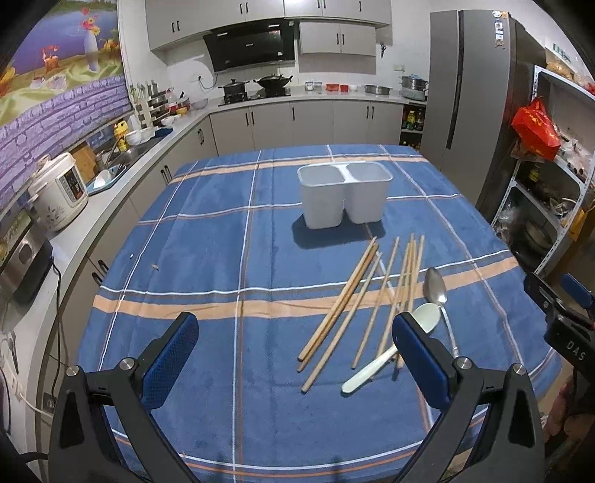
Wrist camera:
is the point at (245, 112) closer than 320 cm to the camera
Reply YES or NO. YES
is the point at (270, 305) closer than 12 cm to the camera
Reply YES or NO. NO
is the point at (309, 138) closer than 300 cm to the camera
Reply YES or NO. YES
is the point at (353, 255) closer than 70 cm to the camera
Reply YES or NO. YES
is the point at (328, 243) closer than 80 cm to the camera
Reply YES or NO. YES
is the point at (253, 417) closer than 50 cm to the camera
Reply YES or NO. YES
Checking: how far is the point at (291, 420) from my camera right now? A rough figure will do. It's roughly 19 cm from the lens.
